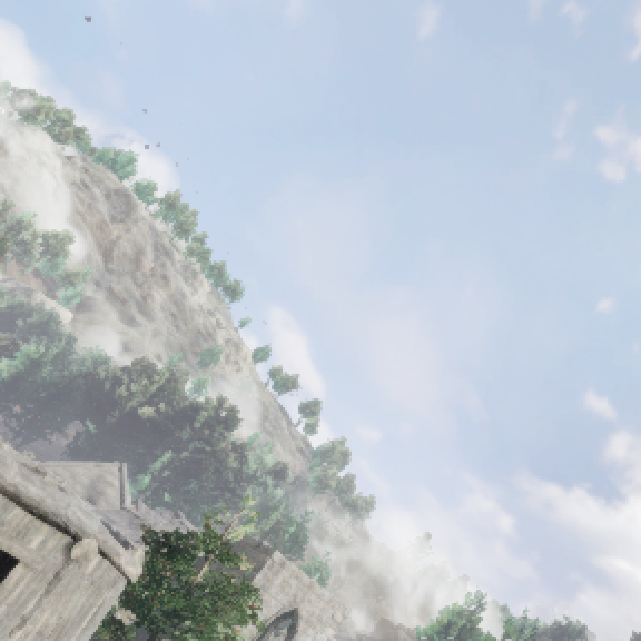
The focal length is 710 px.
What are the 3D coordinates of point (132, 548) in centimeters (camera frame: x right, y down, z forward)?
(-383, 503, 1598)

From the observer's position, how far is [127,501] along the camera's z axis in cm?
5287

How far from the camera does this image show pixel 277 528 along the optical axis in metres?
74.6

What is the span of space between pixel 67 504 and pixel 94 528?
0.62 metres

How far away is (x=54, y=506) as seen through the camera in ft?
41.5

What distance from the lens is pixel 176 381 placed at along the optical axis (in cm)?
7043

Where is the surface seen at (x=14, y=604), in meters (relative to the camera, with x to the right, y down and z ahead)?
(-4.73, 4.69, 12.31)

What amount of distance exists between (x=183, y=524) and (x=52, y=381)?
108 ft

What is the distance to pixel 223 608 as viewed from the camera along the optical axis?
19.9 meters

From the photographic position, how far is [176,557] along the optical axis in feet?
61.5

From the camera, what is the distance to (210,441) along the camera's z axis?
68322 mm

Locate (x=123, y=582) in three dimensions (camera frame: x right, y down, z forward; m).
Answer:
(-3.95, 5.64, 15.66)

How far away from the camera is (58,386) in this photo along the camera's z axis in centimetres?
7196

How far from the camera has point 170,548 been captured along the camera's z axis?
1913 cm

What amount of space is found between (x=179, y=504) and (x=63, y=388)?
14.8 m
